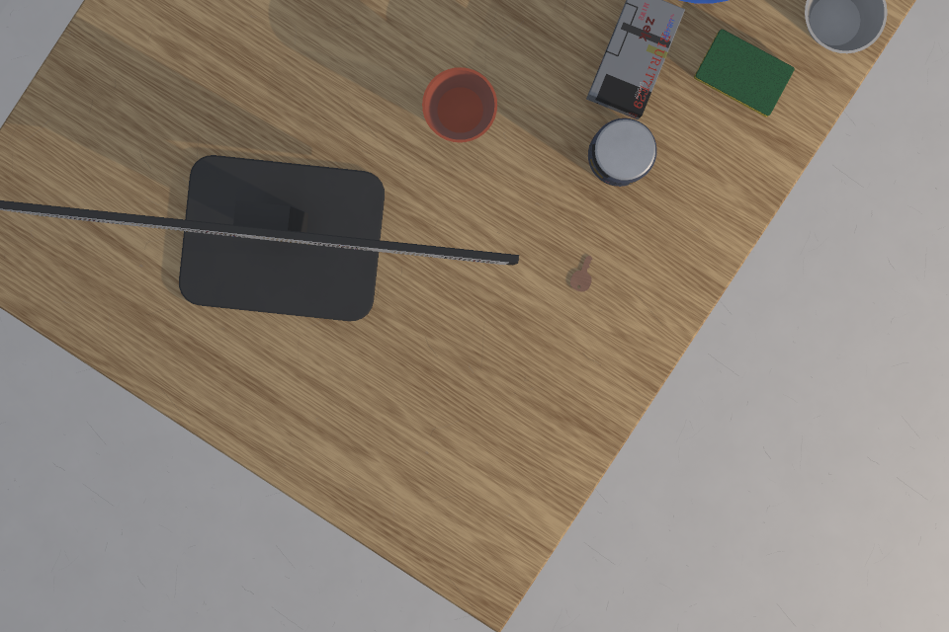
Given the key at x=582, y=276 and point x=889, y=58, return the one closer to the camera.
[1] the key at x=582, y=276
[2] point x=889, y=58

[1]

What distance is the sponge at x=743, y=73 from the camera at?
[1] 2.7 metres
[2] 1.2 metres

[1]

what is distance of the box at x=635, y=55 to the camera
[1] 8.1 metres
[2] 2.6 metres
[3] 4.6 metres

[2]

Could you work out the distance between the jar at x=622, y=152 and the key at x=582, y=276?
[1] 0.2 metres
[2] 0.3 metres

[1]

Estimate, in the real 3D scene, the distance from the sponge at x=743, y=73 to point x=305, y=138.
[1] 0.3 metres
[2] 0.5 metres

[2]

